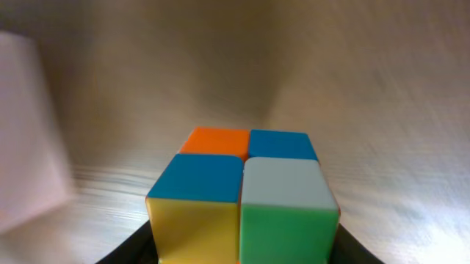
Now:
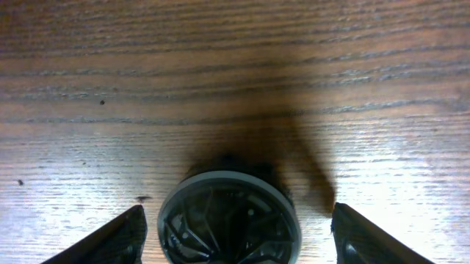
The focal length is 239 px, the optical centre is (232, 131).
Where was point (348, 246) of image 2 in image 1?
on the gripper
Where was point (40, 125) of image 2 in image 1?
[121, 194]
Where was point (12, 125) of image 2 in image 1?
[112, 192]
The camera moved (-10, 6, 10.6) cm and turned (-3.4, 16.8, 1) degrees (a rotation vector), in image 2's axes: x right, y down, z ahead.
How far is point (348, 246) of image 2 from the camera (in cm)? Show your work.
Match in image 1: it moves with the camera, so can't triangulate
Depth ≈ 8.1 cm
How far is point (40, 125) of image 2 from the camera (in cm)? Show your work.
Match in image 1: (121, 194)
Lens distortion: small
Without the rotation = (121, 194) rotated by (3.4, -16.8, -1) degrees = (23, 194)
Disparity in y = 194 - 125 = 69 px
Pixels from centre = 194 - 131 = 63 px
Depth = (focal length · move down - pixels from centre · move ahead) / disparity = (239 · 6 - 63 · 10.6) / 69 = (1434 - 667.8) / 69 = 766.2 / 69 = 11.1 cm
